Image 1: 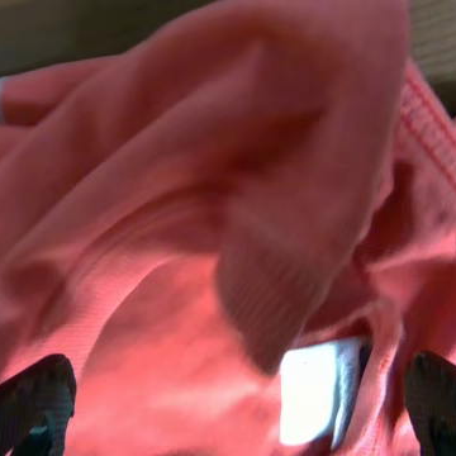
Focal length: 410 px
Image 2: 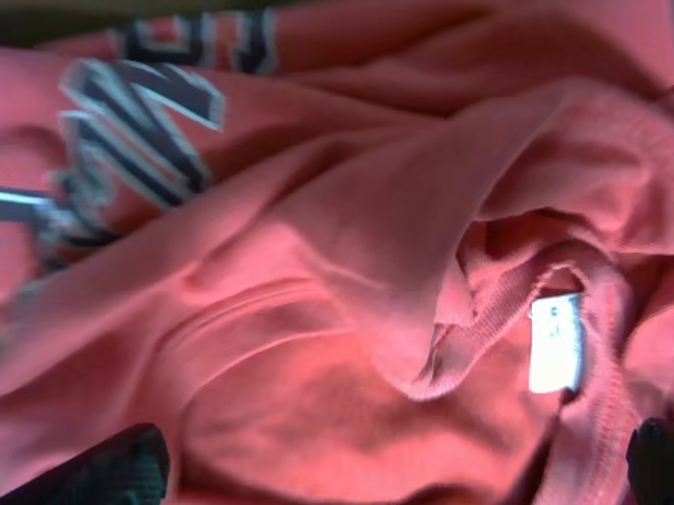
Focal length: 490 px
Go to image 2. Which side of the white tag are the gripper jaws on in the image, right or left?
Left
